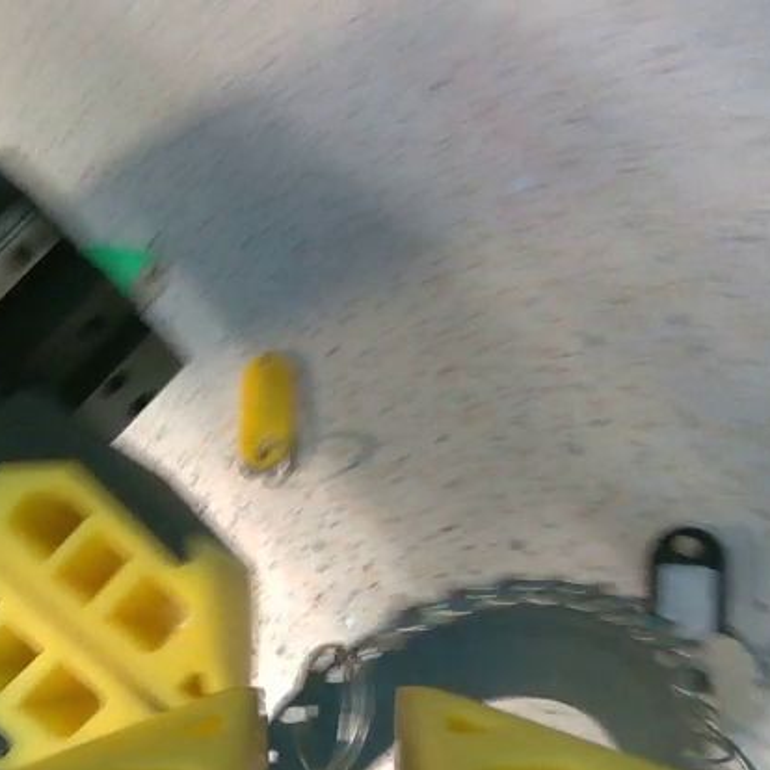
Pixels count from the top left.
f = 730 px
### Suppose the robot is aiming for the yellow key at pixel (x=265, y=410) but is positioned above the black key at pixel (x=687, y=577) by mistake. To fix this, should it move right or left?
Left.

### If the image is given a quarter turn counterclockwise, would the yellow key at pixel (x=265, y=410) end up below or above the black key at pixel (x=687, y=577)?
Below.

